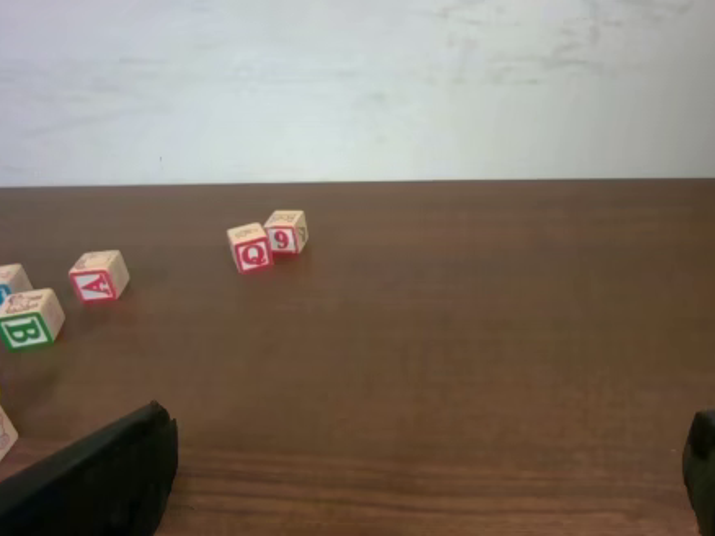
* **claw tip to the plain-topped block located at 100,276 distance (inches):** 16.5
